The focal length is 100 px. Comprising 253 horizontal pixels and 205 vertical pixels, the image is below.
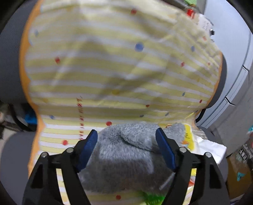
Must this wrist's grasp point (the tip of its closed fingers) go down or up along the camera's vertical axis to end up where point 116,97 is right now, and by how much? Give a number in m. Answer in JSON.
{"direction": "up", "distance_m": 0.053}

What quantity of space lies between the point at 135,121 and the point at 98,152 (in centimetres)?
14.6

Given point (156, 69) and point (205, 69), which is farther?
point (205, 69)

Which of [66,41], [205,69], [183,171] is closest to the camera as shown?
[183,171]

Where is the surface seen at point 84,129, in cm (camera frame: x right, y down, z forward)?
(-10.6, 5.9, 22.9)

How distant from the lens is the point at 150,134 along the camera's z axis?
0.14 meters

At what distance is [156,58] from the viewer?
6.00 inches

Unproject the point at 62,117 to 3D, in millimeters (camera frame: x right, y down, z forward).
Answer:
(-159, 27, 207)

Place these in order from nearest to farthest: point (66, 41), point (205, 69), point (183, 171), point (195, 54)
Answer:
1. point (183, 171)
2. point (66, 41)
3. point (195, 54)
4. point (205, 69)

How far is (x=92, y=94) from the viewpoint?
17.8 cm

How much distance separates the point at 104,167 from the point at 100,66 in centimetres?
15.9

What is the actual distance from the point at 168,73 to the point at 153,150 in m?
0.14

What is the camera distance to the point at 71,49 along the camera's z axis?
0.12 meters

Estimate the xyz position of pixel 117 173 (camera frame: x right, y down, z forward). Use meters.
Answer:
(-0.012, 0.095, 0.114)

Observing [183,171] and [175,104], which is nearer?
[183,171]

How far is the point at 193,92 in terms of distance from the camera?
226 mm

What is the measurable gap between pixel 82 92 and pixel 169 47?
0.18 metres

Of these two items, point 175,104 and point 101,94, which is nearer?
point 101,94

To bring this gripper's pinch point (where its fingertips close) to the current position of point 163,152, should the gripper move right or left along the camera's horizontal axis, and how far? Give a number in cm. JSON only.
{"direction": "right", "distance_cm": 3.8}

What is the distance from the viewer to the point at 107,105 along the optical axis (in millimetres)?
204

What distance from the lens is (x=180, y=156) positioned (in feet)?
0.22

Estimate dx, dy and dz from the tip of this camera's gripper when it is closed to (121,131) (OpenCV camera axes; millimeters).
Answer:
(-7, 3, 18)

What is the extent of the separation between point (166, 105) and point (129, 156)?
6.50 inches

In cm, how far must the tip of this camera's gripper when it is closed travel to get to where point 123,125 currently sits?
2.9

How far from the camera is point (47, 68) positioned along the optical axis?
0.12 meters

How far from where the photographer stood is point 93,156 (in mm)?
138

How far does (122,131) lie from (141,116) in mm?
117
